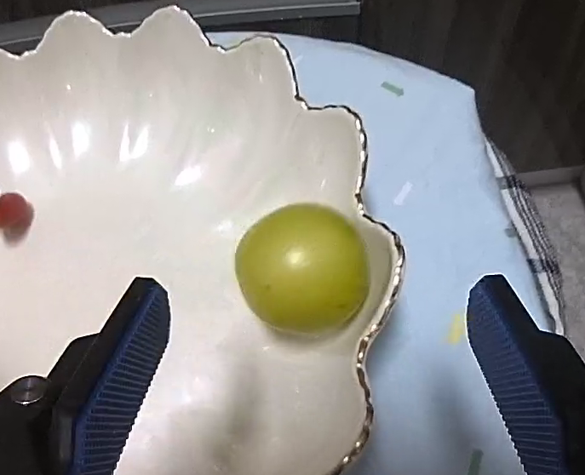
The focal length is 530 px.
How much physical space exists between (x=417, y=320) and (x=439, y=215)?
0.06 m

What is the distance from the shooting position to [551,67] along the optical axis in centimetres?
56.0

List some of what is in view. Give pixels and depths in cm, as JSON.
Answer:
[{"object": "small red fruit", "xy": [8, 212], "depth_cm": 25.3}, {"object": "green fruit", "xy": [302, 267], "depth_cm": 17.9}]

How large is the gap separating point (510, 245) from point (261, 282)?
0.13m

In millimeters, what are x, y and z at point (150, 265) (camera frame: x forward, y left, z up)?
(251, 69, -15)

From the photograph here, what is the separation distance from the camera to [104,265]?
0.25 metres

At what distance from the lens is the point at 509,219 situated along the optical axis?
0.25 m

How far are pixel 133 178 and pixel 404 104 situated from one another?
15.7 centimetres

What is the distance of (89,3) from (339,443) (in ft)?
1.50

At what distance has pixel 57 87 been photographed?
10.39 inches

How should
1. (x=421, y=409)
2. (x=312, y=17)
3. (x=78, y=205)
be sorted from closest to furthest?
1. (x=421, y=409)
2. (x=78, y=205)
3. (x=312, y=17)

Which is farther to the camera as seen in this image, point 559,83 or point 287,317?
point 559,83

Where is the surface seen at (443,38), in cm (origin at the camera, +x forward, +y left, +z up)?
(51.5, -16.1, 20.9)

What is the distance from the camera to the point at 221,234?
0.834ft

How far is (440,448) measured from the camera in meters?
0.20

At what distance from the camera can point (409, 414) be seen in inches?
8.25

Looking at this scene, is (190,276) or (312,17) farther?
(312,17)

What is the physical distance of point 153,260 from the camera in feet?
0.83
